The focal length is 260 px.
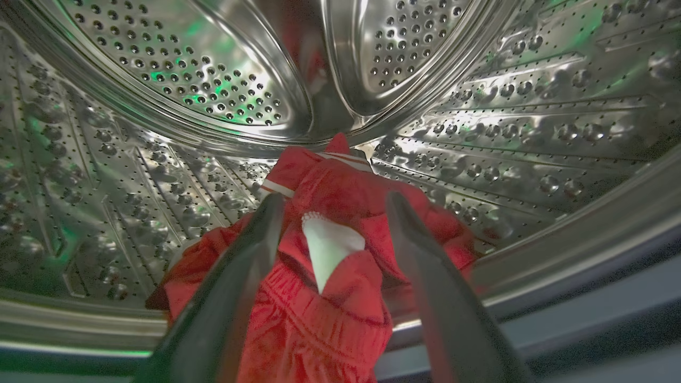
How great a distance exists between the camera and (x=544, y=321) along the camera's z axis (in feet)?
0.366

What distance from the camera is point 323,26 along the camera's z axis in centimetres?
30.3

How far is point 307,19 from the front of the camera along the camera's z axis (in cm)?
29.6

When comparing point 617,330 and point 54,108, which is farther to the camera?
point 54,108

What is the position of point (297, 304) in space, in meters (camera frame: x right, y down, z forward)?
(-0.020, 0.060, 0.130)

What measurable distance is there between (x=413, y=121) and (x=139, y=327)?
36.5 centimetres

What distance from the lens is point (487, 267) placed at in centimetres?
14.2

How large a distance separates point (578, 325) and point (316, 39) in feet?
1.109

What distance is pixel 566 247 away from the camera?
118mm

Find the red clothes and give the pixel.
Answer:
[341, 180]

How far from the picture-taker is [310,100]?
37.4cm

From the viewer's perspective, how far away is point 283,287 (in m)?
0.135

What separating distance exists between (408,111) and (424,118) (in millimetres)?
31

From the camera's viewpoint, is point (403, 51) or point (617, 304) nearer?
point (617, 304)

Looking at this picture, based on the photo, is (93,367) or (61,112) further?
(61,112)

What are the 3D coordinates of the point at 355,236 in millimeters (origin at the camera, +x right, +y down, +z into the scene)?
(9, 28, 142)

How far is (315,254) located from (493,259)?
0.321 feet

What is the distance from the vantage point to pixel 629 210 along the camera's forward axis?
4.08 inches
